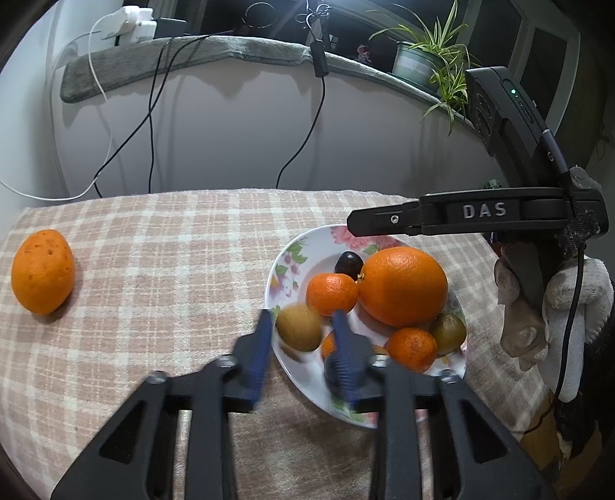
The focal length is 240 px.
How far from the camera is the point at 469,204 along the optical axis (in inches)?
3.31

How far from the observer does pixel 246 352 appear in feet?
0.281

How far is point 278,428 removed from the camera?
118mm

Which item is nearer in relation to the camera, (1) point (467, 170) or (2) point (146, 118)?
(2) point (146, 118)

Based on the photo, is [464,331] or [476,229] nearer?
[476,229]

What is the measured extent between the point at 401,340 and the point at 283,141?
0.380 meters

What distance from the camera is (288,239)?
23.8cm

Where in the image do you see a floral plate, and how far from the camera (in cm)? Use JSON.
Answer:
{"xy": [307, 246], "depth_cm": 19.5}

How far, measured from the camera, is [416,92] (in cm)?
35.5

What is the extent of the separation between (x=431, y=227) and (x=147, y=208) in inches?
10.24

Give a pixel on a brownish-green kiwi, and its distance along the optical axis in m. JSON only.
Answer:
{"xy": [299, 327], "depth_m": 0.137}

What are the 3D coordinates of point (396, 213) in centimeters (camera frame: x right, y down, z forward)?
(5.7, -2.6, 13.3)

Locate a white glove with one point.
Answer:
[565, 303]

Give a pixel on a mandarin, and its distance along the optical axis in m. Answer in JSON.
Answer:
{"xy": [332, 294], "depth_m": 0.160}

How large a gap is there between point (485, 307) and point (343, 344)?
0.270 meters

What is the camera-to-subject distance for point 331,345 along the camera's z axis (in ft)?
0.476

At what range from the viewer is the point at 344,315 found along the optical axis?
4.44 inches

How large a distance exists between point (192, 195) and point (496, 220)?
27.9 centimetres

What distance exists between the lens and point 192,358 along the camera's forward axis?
138mm

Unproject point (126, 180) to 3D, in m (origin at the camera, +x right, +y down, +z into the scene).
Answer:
(-0.337, -0.144, 0.342)

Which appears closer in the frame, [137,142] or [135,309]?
[135,309]
